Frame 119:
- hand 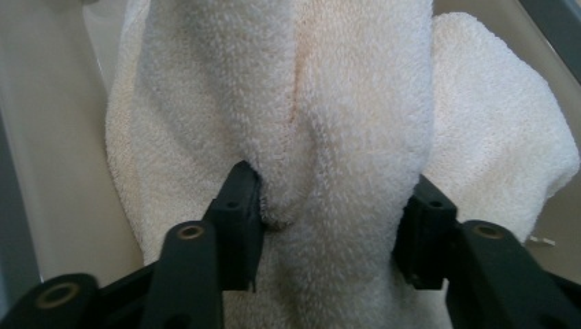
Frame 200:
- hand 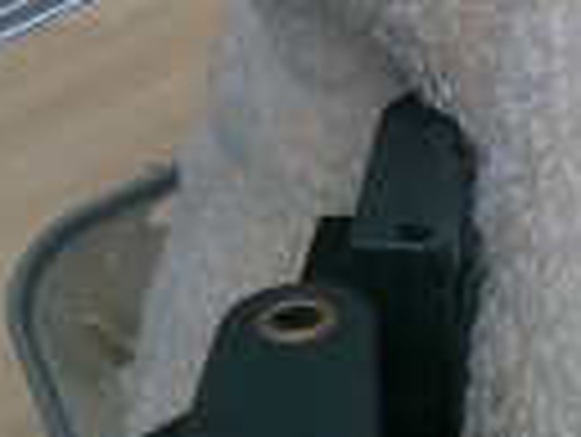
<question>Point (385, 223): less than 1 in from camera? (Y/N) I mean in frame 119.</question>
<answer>N</answer>
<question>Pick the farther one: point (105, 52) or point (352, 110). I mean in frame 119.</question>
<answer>Probably point (105, 52).</answer>
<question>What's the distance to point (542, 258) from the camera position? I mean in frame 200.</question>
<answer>About 3.2 in.</answer>
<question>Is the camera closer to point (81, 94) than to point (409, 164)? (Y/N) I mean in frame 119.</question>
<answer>N</answer>
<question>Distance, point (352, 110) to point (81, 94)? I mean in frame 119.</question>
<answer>6.1 in</answer>
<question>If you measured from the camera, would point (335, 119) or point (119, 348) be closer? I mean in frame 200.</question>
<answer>Point (335, 119) is nearer.</answer>
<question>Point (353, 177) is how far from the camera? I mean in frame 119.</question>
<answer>Looks like 3.1 in.</answer>
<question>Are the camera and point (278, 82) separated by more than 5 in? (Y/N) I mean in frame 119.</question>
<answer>N</answer>
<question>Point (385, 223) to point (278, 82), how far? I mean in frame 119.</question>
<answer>Close to 1.9 in.</answer>
